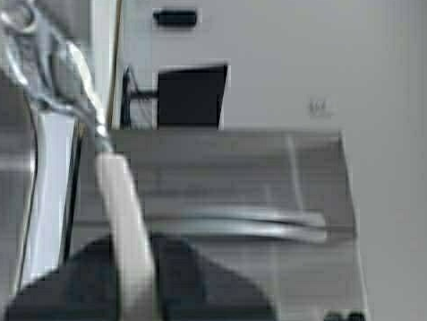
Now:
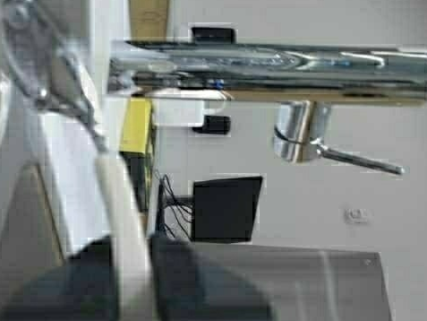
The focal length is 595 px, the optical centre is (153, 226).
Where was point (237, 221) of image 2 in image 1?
[203, 113]
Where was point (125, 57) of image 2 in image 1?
out of view
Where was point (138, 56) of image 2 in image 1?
out of view
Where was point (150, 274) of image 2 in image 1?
moved
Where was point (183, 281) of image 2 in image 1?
on the gripper
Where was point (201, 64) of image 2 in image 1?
out of view
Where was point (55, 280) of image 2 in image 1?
on the gripper
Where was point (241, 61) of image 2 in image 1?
out of view
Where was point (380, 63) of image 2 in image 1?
out of view
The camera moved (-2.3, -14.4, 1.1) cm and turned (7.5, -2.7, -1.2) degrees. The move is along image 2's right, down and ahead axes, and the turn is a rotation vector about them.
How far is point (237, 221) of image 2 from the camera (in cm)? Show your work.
In image 1: (203, 113)
Lens distortion: small
Corrected for the turn = (203, 113) rotated by (-7.5, 2.7, 1.2) degrees = (232, 193)
Shift in y = 193 - 221 = -28 px
Pixels from centre = 193 - 226 = -33 px
Depth = (focal length × move down - pixels from centre × move ahead) / shift = (595 × (-14.4) - (-33) × 1.1) / (-28) = (-8568 - (-36.3)) / (-28) = -8531.7 / (-28) = 304.7 cm
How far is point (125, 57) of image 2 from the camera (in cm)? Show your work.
In image 1: out of view, so can't triangulate
Depth by eye ≈ 47.9 cm
